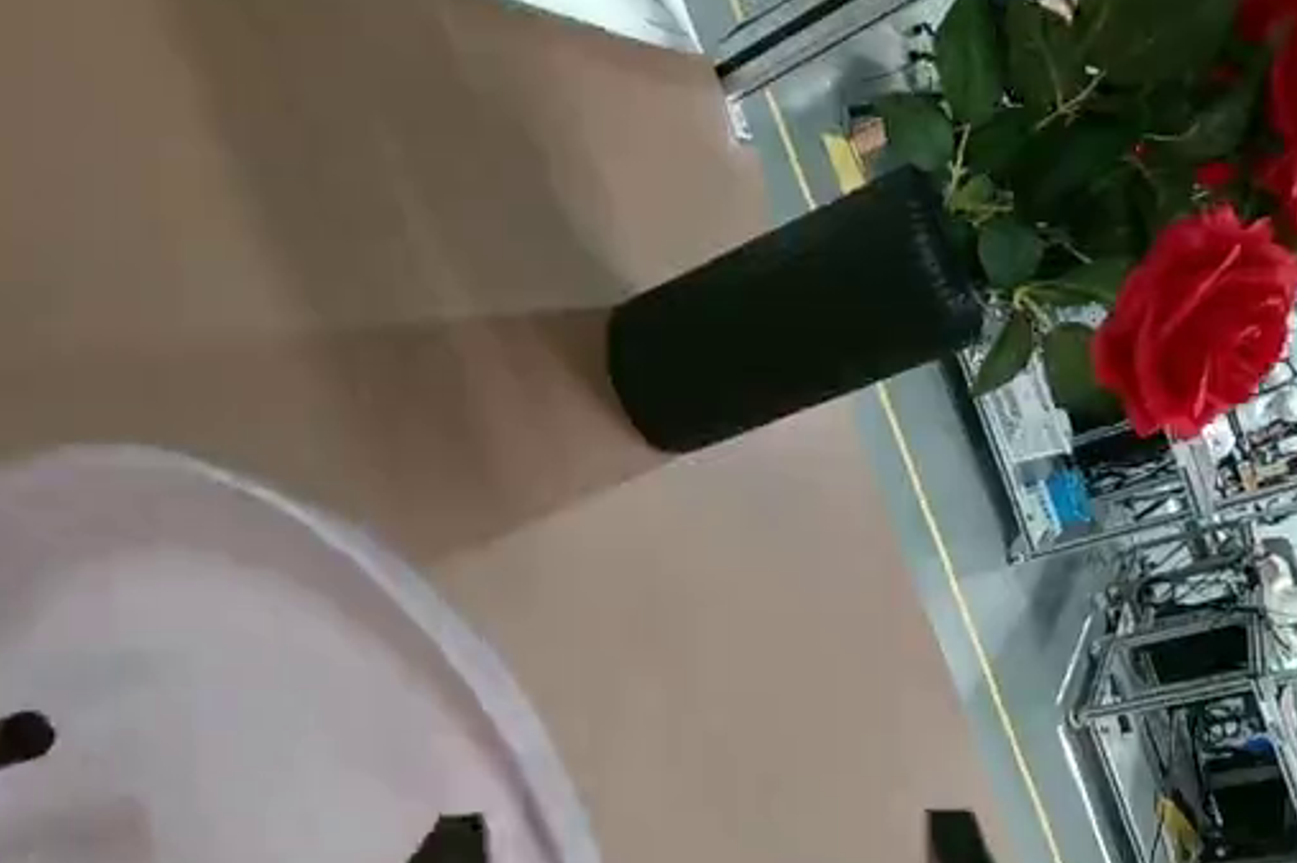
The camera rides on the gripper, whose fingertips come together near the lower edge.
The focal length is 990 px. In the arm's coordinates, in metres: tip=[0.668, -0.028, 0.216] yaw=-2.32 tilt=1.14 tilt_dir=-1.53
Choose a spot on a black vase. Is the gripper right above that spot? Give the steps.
Black vase: at (795, 312)
Spot straight below the gripper: (573, 861)
Offset right in the image: about 0.184 m
Offset up in the image: about 0.306 m
Image right, in the arm's axes = (cos(yaw), sin(yaw)) = (cos(-2.32), sin(-2.32)) = (-0.681, -0.732)
Image up, in the arm's axes = (-sin(yaw), cos(yaw)) = (0.732, -0.681)
Move = offset right * image right + offset up * image up = 0.184 * (-0.681, -0.732) + 0.306 * (0.732, -0.681) = (0.099, -0.343) m
New position = tip + move = (0.668, -0.028) + (0.099, -0.343) = (0.767, -0.371) m
Distance to move = sqrt(0.099^2 + (-0.343)^2) = 0.357 m
Lined up (within 0.02 m)? 0.357 >= 0.02, so no
